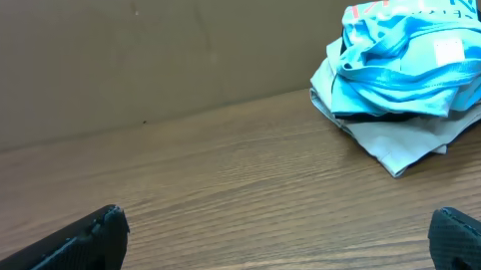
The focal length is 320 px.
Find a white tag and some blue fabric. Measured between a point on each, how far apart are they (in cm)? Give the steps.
White tag: pixel (447, 47), depth ≈ 32.8 cm
Blue fabric: pixel (394, 80), depth ≈ 34.3 cm
Offset across the image ≈ 5.9 cm
Depth offset = 34.3 - 32.8 = 1.5 cm
Total distance = √(offset across the image² + depth offset²) = √(5.9² + 1.5²) = 6.1 cm
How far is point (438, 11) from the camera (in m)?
0.373
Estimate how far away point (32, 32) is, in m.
0.565
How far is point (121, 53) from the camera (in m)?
0.591
